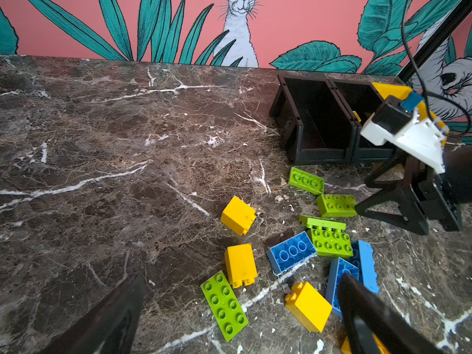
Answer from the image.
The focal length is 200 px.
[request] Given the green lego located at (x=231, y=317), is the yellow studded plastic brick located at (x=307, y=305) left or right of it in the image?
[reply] right
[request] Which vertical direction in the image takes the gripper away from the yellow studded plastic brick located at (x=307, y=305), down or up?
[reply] up
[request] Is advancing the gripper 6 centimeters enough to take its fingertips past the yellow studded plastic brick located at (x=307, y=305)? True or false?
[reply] False
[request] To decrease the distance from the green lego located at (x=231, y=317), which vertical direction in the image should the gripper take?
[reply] down
